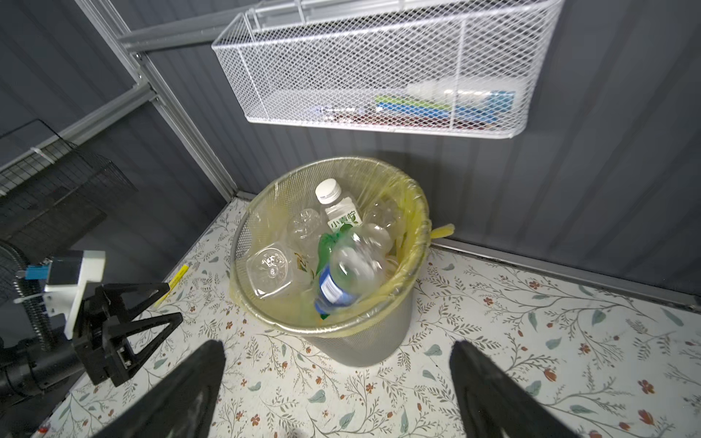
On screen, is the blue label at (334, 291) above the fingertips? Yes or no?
yes
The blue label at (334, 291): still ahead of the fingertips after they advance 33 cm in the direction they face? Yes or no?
no
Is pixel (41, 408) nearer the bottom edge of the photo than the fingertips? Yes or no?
yes
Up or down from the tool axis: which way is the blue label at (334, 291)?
down
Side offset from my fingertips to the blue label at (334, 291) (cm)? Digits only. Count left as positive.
0.8
